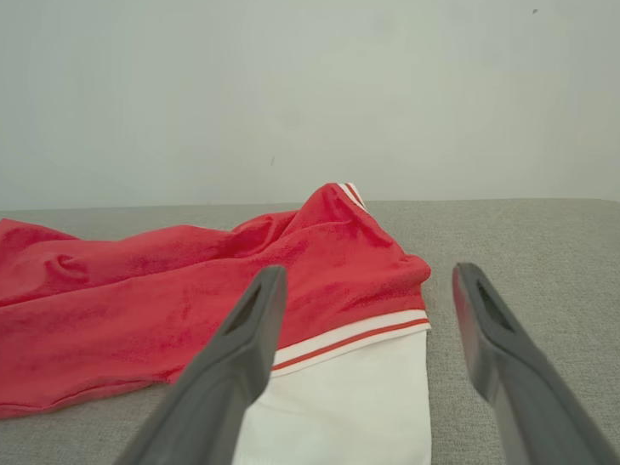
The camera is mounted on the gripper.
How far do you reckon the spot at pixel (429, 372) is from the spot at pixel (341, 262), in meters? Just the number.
0.102
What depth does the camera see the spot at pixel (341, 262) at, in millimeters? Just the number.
306
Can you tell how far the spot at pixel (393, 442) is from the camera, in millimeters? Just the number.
213
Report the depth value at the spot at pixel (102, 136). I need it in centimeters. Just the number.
73.5
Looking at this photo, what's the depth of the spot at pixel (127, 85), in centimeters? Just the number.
69.1
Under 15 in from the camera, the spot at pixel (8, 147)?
no
